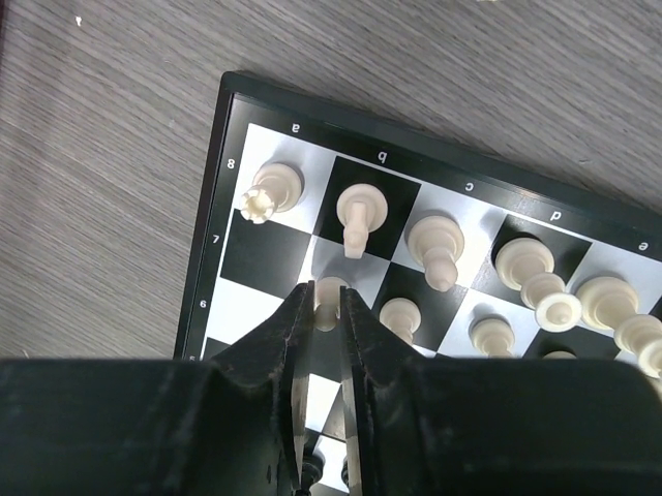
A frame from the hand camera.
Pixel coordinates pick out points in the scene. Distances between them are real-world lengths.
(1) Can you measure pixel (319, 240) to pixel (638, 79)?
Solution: about 0.121 m
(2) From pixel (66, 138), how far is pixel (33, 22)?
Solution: about 0.044 m
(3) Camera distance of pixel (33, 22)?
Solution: about 0.155 m
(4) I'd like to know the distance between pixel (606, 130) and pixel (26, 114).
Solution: about 0.228 m
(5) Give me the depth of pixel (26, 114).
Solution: about 0.170 m
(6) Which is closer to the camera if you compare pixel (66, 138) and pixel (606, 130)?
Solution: pixel (606, 130)
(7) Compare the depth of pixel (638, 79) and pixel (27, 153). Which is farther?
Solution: pixel (27, 153)
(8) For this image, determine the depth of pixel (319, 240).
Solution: about 0.154 m
